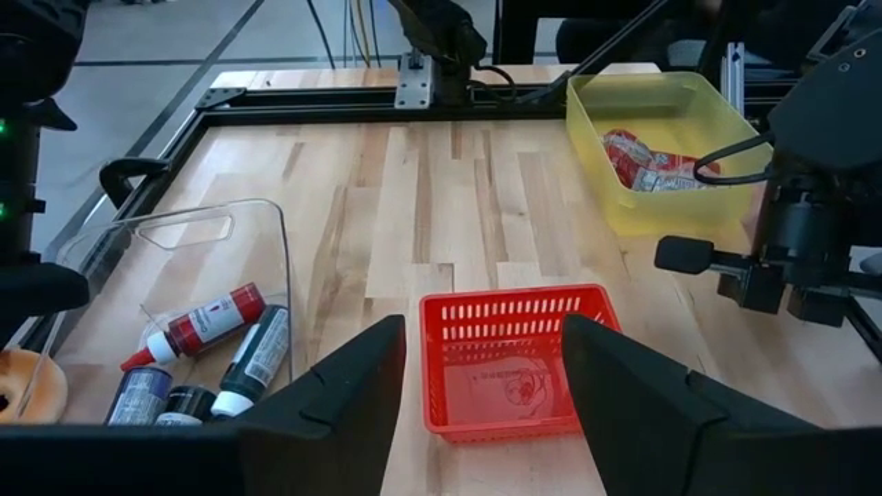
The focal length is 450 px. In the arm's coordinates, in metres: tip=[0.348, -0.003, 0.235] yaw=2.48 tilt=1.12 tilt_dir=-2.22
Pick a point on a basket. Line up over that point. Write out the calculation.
Basket: pixel (510, 365)
Spot straight below the gripper: below the picture
Error right in the picture ≈ 0.039 m
Error up in the picture ≈ 0.132 m
Picture right, in the arm's axes = (cos(yaw), sin(yaw)) = (cos(2.48), sin(2.48)) = (-0.789, 0.614)
Picture up, in the arm's axes = (-sin(yaw), cos(yaw)) = (-0.614, -0.789)
Move = error right · picture right + error up · picture up = 0.039 · (-0.789, 0.614) + 0.132 · (-0.614, -0.789) = (-0.112, -0.080) m
New position = tip + move = (0.348, -0.003) + (-0.112, -0.080) = (0.236, -0.083) m
Distance to move = √((-0.112)² + (-0.080)²) = 0.138 m
Lined up before moving (within 0.02 m)? 0.138 ≥ 0.02, so no
